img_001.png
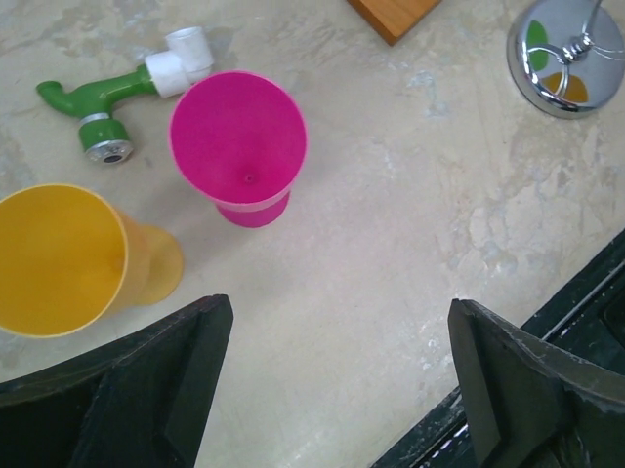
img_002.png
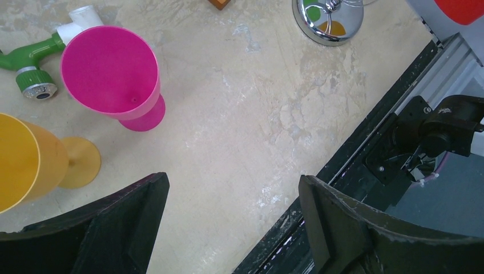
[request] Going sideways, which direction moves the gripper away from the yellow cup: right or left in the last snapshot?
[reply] Right
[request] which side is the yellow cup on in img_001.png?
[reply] Left
